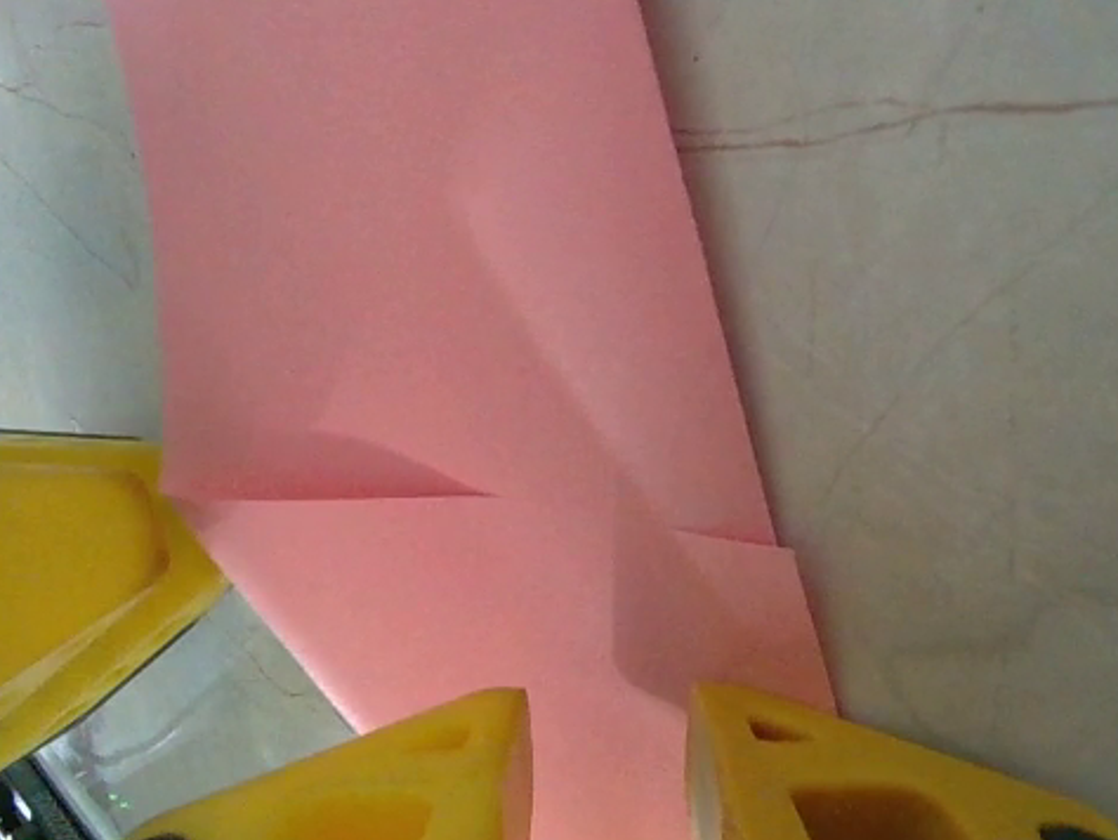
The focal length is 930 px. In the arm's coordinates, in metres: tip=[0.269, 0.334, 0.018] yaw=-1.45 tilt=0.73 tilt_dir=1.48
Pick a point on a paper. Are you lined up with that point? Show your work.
Paper: pixel (421, 291)
Going straight down, the gripper lands at: (644, 710)
Error right in the image ≈ -0.029 m
Error up in the image ≈ 0.041 m
Image right, in the arm's axes = (cos(yaw), sin(yaw)) = (cos(-1.45), sin(-1.45)) = (0.121, -0.993)
Image up, in the arm's axes = (-sin(yaw), cos(yaw)) = (0.993, 0.121)
Move = error right × image right + error up × image up = -0.029 × (0.121, -0.993) + 0.041 × (0.993, 0.121) = (0.037, 0.034) m
Target = tip + move = (0.269, 0.334) + (0.037, 0.034) = (0.306, 0.368) m
Length of the move = √(0.037² + 0.034²) = 0.050 m
Lined up (within 0.02 m)? 0.050 ≥ 0.02, so no
